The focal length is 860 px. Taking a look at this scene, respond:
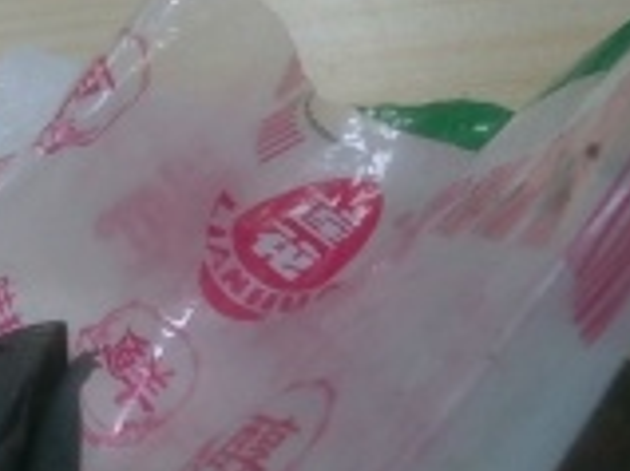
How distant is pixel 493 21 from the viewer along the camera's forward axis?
17.9cm

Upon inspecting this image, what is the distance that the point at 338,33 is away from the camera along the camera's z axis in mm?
185

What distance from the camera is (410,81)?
0.172 meters

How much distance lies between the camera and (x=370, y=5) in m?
0.189
